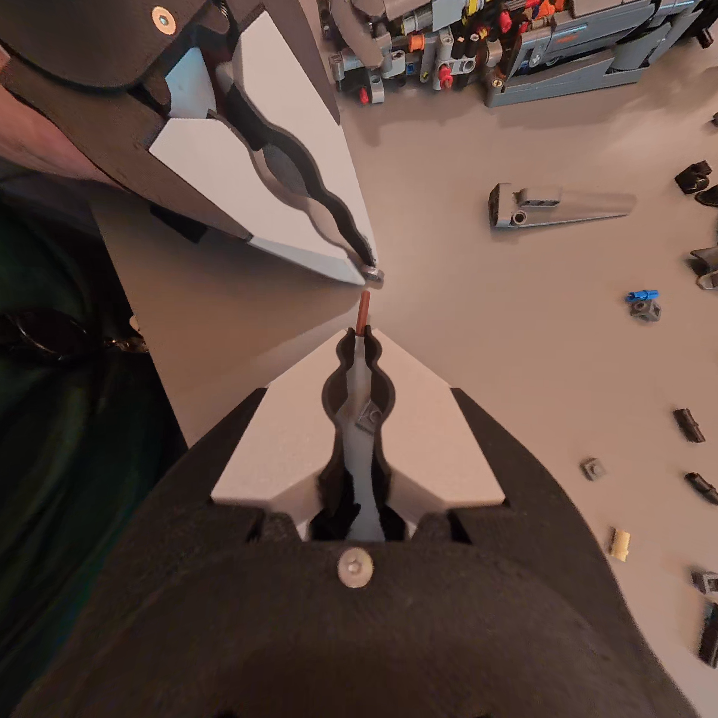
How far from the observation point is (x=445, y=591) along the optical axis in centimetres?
4.7

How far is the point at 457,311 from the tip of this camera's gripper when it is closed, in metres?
0.057

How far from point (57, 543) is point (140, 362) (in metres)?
0.093

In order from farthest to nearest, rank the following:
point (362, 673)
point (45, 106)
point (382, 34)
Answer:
point (382, 34)
point (45, 106)
point (362, 673)

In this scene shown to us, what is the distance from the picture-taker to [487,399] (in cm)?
15.5

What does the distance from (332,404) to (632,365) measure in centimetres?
16.3

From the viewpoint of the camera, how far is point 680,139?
0.189 metres

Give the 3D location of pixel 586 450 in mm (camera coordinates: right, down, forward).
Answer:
(112, 45, 148)

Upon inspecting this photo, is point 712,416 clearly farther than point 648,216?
No

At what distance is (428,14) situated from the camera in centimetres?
16.6

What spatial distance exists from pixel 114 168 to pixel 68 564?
177mm

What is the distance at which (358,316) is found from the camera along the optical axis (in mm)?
157

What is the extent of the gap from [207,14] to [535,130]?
0.191 meters

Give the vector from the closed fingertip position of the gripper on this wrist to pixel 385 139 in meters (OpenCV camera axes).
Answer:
(0.016, -0.126, 0.042)

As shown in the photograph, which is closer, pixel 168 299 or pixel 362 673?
pixel 362 673

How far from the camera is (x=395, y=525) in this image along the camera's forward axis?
0.142 meters

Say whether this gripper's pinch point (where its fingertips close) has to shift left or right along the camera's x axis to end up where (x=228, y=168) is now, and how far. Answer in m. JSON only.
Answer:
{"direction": "left", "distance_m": 0.049}

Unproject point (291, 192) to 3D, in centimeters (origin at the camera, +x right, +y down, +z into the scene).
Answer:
(-3.9, -9.6, 17.3)

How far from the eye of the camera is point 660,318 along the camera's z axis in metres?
0.160

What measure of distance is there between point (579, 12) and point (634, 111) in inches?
3.00

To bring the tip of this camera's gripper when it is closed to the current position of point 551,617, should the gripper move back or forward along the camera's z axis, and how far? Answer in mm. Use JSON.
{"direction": "back", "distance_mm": 108}

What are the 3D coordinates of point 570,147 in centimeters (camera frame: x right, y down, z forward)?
(13.3, -13.3, 18.9)

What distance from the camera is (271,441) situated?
0.076 metres

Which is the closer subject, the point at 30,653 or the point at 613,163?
the point at 30,653

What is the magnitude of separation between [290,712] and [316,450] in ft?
0.141

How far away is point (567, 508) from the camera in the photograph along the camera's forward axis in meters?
0.062

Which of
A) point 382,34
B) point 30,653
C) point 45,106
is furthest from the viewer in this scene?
point 382,34
